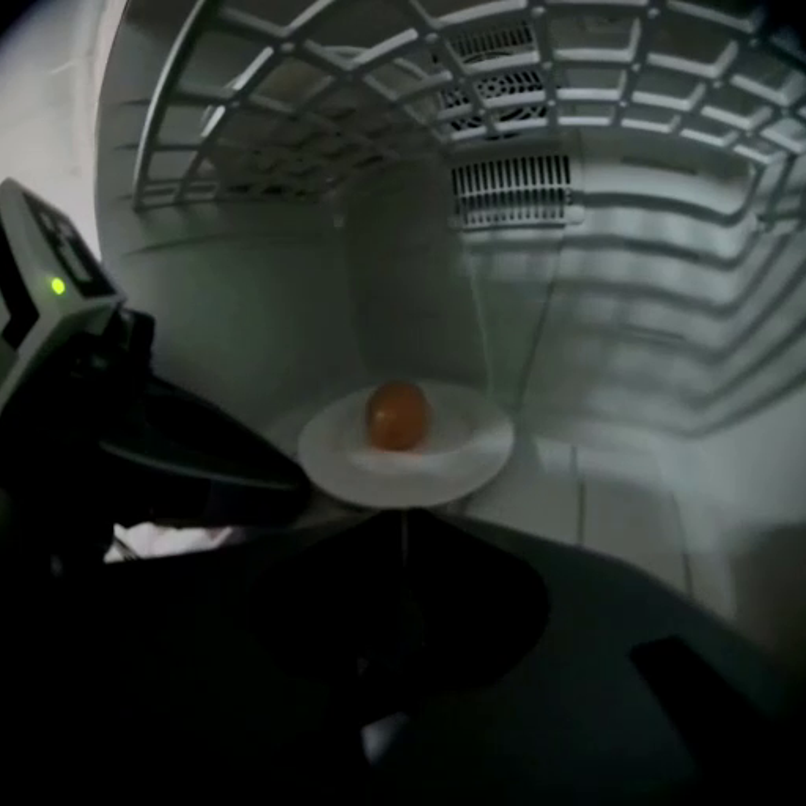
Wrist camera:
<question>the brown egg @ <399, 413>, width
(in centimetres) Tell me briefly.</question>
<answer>Side to side, the width of the brown egg @ <399, 413> is about 4.0 cm.</answer>
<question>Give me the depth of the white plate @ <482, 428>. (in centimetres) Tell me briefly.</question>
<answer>In this image, the depth of the white plate @ <482, 428> is roughly 15.0 cm.</answer>
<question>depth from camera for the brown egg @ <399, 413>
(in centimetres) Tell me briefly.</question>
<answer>In this image, the depth of the brown egg @ <399, 413> is roughly 14.5 cm.</answer>
